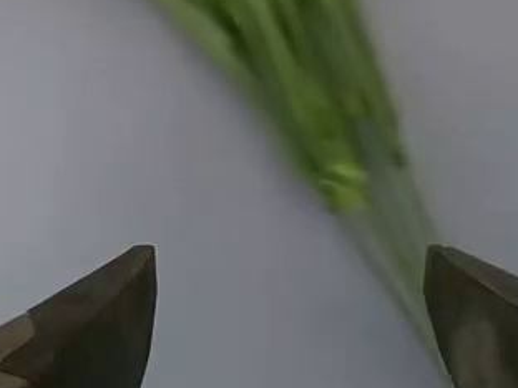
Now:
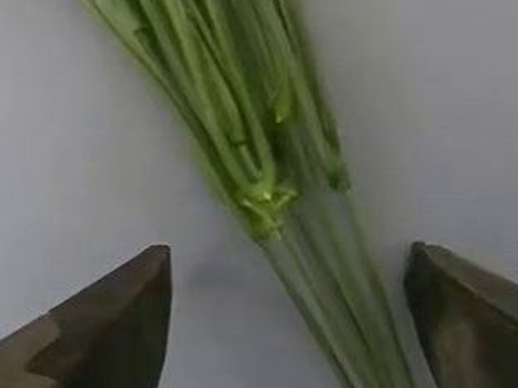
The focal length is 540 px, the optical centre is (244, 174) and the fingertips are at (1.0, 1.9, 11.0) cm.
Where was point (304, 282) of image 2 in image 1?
[383, 257]
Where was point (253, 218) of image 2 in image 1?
[333, 193]
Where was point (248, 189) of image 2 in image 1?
[326, 167]
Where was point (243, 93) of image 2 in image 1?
[317, 86]
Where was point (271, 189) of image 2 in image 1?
[346, 167]
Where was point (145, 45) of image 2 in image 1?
[234, 61]
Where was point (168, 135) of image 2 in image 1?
[253, 132]
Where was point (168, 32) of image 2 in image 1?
[261, 49]
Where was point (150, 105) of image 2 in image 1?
[236, 107]
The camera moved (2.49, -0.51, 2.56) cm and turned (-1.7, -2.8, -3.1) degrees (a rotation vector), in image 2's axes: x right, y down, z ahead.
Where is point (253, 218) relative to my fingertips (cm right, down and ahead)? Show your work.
Match in image 1: (333, 193)
Lens distortion: small
Corrected for the turn = (333, 193) rotated by (1.7, 2.8, 3.1) degrees = (360, 183)
Disparity in x = 360 - 253 = 107 px
Pixels from centre = 360 - 244 = 116 px
Depth = (focal length × move right - pixels from centre × move ahead) / disparity = (540 × 2.49 - 116 × 2.56) / 107 = (1344.6 - 296.96) / 107 = 1047.64 / 107 = 9.8 cm
Right of the camera = (x - centre x) × depth / focal length = (253 - 244) × 9.8 / 540 = 0.2 cm
Down from the camera = (y - centre y) × depth / focal length = (218 - 174) × 9.8 / 540 = 0.8 cm
From the fingertips = (right, down, depth) - fingertips = (0.2, 0.8, 9.8) - (1.0, 1.9, 11.0) = (-0.8, -1.1, -1.2) cm
Between the fingers? maybe
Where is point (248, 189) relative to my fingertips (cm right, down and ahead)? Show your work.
Match in image 1: (326, 167)
Lens distortion: small
Corrected for the turn = (326, 167) rotated by (1.7, 2.8, 3.1) degrees = (354, 156)
Disparity in x = 354 - 248 = 106 px
Pixels from centre = 354 - 244 = 110 px
Depth = (focal length × move right - pixels from centre × move ahead) / disparity = (540 × 2.49 - 110 × 2.56) / 106 = (1344.6 - 281.6) / 106 = 1063 / 106 = 10.0 cm
Right of the camera = (x - centre x) × depth / focal length = (248 - 244) × 10.0 / 540 = 0.1 cm
Down from the camera = (y - centre y) × depth / focal length = (189 - 174) × 10.0 / 540 = 0.3 cm
From the fingertips = (right, down, depth) - fingertips = (0.1, 0.3, 10.0) - (1.0, 1.9, 11.0) = (-0.9, -1.6, -1.0) cm
Between the fingers? no
